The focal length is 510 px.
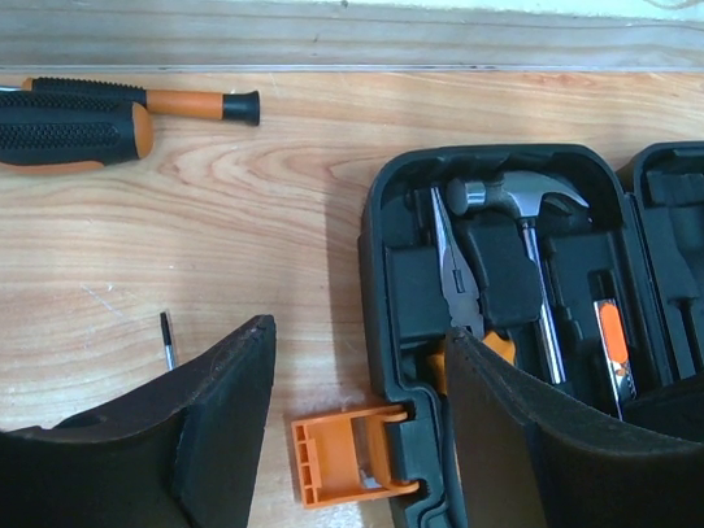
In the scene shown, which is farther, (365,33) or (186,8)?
(365,33)

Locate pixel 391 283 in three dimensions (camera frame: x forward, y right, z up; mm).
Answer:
(215, 17, -8)

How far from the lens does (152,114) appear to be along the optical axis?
8.97 inches

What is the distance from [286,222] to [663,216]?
0.217m

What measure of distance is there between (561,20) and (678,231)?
0.462 feet

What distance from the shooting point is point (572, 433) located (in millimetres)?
72

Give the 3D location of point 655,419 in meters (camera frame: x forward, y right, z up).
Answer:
(0.215, 0.132, -0.068)

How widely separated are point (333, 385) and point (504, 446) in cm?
14.8

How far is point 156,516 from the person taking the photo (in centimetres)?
6.8

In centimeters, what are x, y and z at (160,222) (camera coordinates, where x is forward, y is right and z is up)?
(22.0, -8.2, 1.8)

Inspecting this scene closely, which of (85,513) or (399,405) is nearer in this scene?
(85,513)

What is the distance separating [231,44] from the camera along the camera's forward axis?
0.729 ft

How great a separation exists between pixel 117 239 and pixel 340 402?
0.390ft

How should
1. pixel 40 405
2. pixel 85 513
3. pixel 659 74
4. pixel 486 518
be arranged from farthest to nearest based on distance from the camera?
pixel 659 74 > pixel 40 405 > pixel 486 518 > pixel 85 513

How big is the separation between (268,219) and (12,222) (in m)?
0.102

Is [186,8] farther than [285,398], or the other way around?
[285,398]

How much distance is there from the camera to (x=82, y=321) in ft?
0.665

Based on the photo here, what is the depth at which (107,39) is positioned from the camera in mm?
204

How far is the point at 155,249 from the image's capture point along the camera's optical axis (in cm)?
21.7

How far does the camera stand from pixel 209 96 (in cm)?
22.5

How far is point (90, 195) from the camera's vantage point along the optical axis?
8.39 inches

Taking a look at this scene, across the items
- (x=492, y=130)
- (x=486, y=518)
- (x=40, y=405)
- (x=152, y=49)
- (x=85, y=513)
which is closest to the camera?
(x=85, y=513)

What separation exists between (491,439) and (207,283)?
15.6 centimetres
